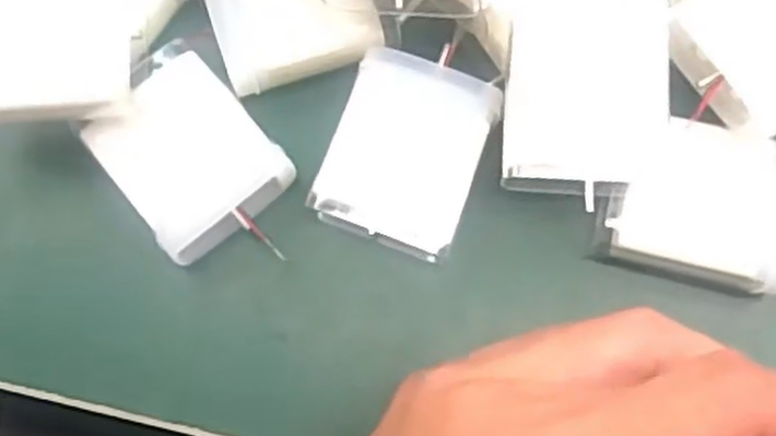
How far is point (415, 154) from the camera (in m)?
0.233
